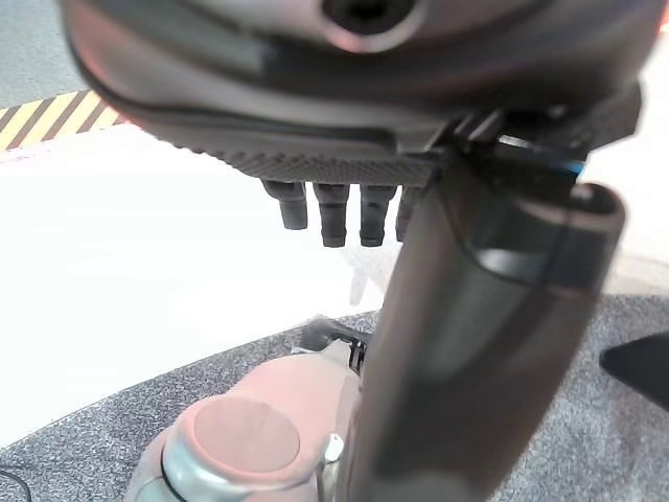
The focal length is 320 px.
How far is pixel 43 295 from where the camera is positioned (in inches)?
19.01

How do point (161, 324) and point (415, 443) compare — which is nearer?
point (415, 443)

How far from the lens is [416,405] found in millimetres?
66

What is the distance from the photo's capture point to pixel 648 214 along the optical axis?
0.547 m

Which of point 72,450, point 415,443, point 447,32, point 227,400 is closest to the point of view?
point 447,32

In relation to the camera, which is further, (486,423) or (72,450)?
(72,450)

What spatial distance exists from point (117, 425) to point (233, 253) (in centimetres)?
29.6

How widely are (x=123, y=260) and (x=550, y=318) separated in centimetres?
59.1

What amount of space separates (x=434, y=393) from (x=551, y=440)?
1.901ft

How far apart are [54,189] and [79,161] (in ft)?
0.195

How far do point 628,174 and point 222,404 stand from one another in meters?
0.714

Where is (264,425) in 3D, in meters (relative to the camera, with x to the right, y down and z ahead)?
(-0.058, 0.112, 0.221)

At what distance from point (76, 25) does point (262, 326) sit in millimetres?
481

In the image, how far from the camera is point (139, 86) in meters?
0.051

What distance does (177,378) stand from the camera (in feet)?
1.556

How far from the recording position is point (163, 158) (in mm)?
523

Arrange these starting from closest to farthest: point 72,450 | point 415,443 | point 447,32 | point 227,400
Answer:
point 447,32
point 415,443
point 227,400
point 72,450

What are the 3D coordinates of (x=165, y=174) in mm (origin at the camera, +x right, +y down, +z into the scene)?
(-299, -147, 520)

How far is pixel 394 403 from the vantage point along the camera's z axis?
6.9cm

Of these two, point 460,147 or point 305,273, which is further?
point 305,273

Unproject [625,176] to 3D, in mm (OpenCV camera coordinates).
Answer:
(484, -153, 553)

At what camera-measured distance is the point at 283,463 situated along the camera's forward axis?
7.72 inches

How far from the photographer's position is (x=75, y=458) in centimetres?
45.2
